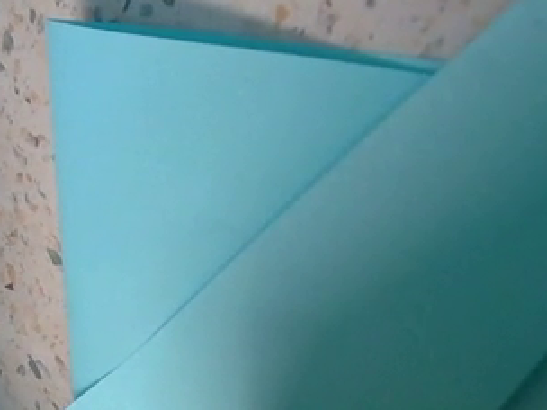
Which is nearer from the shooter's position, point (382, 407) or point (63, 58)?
point (382, 407)

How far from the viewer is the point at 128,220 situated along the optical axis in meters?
0.095

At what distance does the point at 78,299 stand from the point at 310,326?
0.049m

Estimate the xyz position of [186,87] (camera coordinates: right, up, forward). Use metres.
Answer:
(-0.010, 0.013, 0.083)

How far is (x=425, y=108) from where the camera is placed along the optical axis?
63 millimetres

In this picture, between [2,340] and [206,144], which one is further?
[2,340]

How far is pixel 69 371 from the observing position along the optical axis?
12.0cm

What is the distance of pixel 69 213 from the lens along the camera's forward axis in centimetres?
10.6

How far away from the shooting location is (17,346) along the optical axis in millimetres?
132

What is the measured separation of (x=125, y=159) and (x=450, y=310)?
0.160 ft

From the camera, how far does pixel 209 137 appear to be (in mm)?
81

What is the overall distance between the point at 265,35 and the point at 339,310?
3.0 cm

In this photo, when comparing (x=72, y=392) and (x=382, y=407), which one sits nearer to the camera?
(x=382, y=407)

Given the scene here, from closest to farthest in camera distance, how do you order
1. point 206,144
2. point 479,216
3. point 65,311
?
point 479,216, point 206,144, point 65,311

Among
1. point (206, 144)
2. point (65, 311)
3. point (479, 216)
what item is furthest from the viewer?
point (65, 311)

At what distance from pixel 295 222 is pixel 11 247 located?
72 mm

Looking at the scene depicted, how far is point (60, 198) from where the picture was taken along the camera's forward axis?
107 millimetres

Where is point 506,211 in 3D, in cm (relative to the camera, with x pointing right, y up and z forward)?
(1.9, -0.1, 5.9)

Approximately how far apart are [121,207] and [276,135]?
31mm

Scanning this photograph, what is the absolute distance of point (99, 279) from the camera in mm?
104

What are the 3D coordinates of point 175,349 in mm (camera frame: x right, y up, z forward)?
(-13, -20, 93)

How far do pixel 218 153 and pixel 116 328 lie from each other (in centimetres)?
3.7

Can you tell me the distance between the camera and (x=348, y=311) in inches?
2.82
